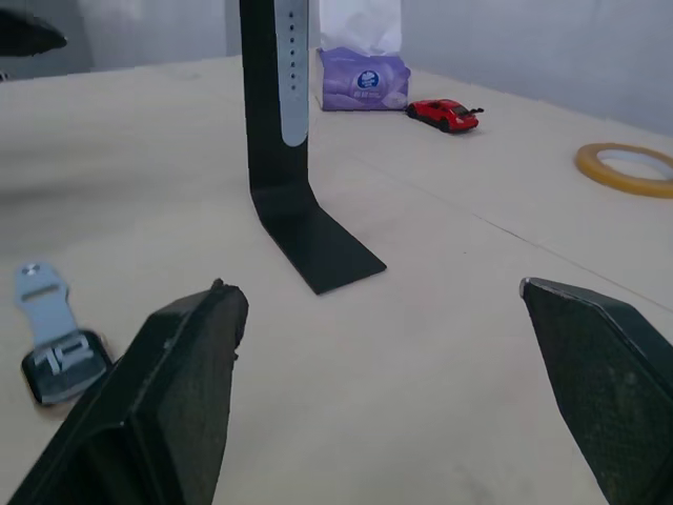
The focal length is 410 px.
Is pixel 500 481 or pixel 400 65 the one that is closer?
pixel 500 481

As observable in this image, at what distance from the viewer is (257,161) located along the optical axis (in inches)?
12.10

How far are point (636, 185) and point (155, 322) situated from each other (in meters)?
0.456

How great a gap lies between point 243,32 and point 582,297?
25.0cm

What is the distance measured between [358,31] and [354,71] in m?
0.072

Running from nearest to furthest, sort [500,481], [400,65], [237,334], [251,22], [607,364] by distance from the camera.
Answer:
[607,364] → [237,334] → [500,481] → [251,22] → [400,65]

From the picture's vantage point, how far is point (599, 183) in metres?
0.412

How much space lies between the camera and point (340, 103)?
54.5 cm

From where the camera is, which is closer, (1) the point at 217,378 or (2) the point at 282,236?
(1) the point at 217,378

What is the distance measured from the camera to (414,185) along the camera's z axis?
15.13 inches

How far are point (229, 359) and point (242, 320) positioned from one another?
16mm

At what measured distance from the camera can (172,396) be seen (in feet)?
0.195

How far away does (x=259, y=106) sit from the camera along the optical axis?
0.930ft

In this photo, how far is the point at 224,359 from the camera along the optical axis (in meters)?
0.084

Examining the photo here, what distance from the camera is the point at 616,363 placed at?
0.067m

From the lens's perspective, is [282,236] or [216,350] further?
[282,236]

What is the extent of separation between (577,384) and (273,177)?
0.898ft

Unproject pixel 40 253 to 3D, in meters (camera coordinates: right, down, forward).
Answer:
(-0.200, 0.001, 0.276)

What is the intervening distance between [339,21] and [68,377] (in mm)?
526

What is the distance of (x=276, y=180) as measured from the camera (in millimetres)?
324

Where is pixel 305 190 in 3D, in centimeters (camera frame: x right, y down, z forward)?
(-2.6, -5.0, 33.9)

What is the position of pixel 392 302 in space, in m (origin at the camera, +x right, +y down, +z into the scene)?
(0.034, 0.031, 0.252)

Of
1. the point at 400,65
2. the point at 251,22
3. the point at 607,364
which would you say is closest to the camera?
the point at 607,364
